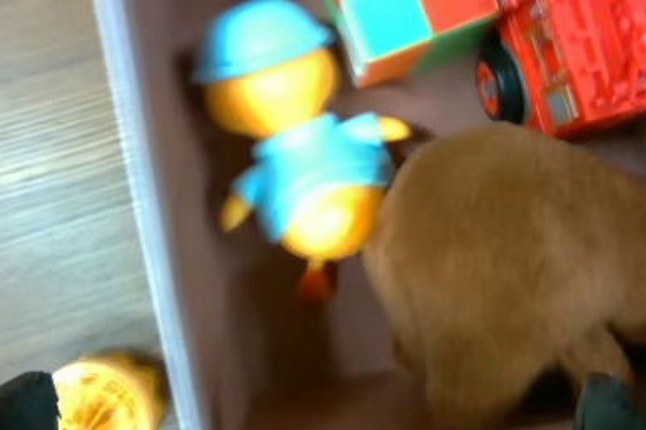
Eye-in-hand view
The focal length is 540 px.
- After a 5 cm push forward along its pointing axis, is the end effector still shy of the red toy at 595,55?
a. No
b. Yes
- b.
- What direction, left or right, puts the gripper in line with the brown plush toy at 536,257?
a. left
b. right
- b.
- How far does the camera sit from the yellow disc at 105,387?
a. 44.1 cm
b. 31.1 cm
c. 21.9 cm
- c.
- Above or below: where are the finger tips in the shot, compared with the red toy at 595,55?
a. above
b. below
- b.
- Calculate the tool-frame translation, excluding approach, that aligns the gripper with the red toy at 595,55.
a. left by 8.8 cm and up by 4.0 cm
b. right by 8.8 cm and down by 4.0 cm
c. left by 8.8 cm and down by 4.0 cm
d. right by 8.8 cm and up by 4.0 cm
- d.
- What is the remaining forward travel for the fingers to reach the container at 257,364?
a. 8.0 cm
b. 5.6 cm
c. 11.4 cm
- c.
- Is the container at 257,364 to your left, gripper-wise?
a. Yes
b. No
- a.
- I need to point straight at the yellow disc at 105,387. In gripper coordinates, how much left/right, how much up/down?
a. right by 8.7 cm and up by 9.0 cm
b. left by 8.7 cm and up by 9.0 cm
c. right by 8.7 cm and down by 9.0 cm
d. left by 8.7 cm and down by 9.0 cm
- d.
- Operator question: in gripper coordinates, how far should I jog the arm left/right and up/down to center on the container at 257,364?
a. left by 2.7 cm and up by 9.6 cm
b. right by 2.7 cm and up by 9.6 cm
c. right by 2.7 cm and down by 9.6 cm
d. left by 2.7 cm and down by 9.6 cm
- d.
